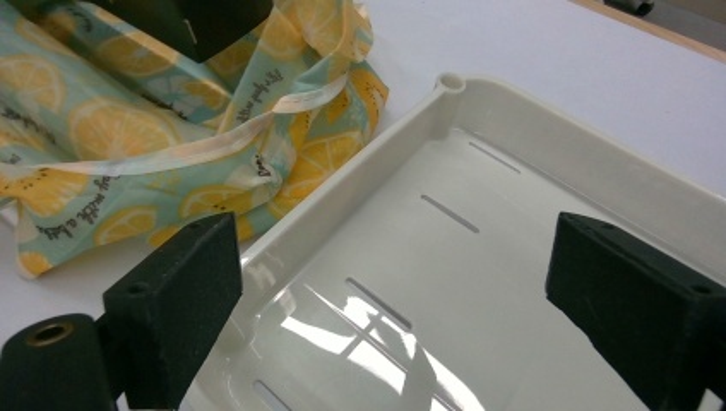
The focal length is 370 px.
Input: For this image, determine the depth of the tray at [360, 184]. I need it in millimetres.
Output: about 176 mm
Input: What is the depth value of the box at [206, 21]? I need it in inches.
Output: about 6.9 in
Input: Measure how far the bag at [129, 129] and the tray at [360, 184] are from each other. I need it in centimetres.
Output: about 10.4 cm
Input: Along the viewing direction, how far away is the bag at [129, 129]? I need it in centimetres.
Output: about 16.1 cm
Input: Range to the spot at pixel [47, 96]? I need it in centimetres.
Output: about 15.9 cm
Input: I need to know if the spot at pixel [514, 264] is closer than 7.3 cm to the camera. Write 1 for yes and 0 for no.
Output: 0
